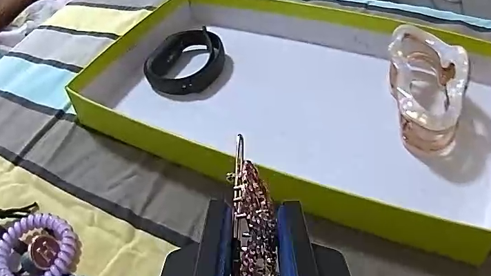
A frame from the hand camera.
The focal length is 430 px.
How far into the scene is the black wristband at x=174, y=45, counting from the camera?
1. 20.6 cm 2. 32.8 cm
2. 32.8 cm
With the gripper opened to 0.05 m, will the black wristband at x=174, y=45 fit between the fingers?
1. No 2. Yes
1. No
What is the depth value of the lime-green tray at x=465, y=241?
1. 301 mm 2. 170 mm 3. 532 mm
2. 170 mm
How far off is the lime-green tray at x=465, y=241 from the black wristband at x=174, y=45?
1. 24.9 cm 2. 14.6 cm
1. 24.9 cm
